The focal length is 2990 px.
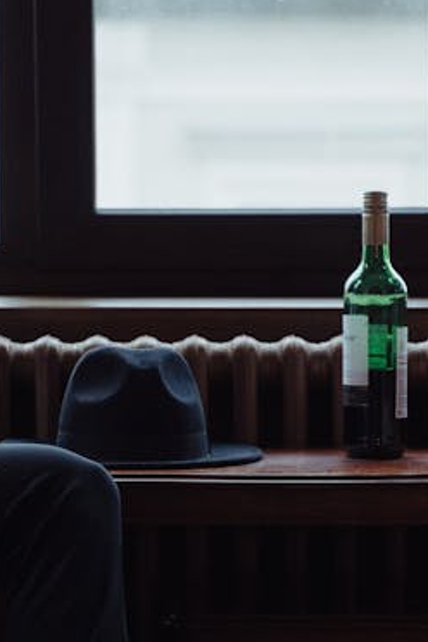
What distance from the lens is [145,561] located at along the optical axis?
4260 mm

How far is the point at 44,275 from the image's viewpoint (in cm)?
475

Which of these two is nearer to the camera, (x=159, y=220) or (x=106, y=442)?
(x=106, y=442)

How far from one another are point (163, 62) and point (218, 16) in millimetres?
114

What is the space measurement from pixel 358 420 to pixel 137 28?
106 cm

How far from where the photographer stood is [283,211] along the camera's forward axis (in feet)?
15.5

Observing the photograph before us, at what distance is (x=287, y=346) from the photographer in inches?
169

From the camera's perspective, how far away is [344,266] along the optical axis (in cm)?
472

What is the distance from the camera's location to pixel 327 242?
4716 millimetres

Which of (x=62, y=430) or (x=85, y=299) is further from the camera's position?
(x=85, y=299)

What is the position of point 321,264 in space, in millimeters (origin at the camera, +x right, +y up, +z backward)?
(170, 88, -4721)

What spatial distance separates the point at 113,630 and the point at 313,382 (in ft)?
3.83

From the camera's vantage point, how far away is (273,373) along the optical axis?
14.2 feet

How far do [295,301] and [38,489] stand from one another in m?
1.35

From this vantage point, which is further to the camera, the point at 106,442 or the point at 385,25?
the point at 385,25

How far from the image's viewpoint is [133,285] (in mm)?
4740

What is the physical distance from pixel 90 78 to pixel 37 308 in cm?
47

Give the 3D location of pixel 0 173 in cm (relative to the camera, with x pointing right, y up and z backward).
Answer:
(-34, 23, -475)

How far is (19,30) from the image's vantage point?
4.72 metres

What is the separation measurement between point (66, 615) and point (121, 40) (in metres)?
1.72

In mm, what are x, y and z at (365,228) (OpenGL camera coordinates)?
(199, 121, -3936)
